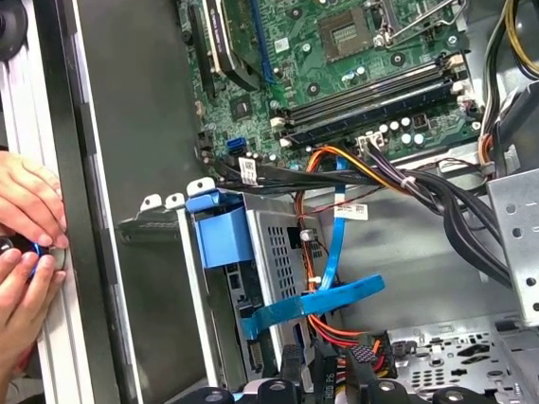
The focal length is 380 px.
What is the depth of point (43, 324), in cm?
45.7
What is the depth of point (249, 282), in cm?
20.4
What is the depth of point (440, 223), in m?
0.315
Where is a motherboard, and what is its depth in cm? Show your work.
Location: (299, 68)
Endpoints: (192, 80), (464, 63)
Size in pixels = √((464 − 192)² + (80 − 63)²) = 273 px
Physical size ≈ 25.2 cm
Distance from the camera = focal length × physical size / size in pixels = 380 × 25.2 / 273 = 35.1 cm
